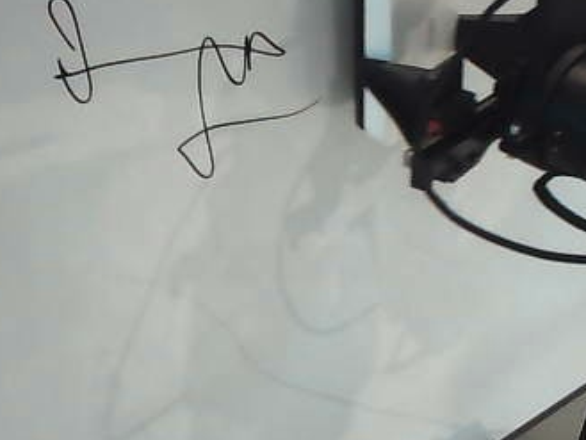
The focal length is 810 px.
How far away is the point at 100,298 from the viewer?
43.4cm

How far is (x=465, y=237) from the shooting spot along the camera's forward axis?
648 mm

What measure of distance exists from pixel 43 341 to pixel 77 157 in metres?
0.10

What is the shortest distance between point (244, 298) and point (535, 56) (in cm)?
23.2

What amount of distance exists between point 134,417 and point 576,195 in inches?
18.53

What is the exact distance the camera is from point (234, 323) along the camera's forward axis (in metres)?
0.51

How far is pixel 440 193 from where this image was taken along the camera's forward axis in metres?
0.60

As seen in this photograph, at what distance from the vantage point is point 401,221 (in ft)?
1.91

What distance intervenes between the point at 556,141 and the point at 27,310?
0.27 m

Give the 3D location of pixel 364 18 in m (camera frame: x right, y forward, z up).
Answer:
(0.040, 0.451, 0.113)

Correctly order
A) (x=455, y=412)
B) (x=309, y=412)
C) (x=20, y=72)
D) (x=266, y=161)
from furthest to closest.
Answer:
(x=455, y=412), (x=309, y=412), (x=266, y=161), (x=20, y=72)

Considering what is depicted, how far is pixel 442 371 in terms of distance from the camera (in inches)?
28.35

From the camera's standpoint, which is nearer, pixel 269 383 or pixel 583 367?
pixel 269 383

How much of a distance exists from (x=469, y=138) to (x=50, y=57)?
19.9 centimetres

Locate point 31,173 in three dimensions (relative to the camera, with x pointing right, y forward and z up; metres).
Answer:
(-0.122, 0.378, 0.022)

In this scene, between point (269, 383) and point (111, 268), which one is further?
point (269, 383)

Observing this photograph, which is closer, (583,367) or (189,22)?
(189,22)

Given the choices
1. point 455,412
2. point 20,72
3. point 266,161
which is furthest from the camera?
point 455,412

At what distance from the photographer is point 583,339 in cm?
90.3

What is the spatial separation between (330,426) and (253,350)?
0.457ft

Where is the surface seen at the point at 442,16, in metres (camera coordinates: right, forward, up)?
(0.083, 0.446, 0.112)

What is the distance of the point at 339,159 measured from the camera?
51.0 centimetres

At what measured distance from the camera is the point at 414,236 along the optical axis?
0.60 metres
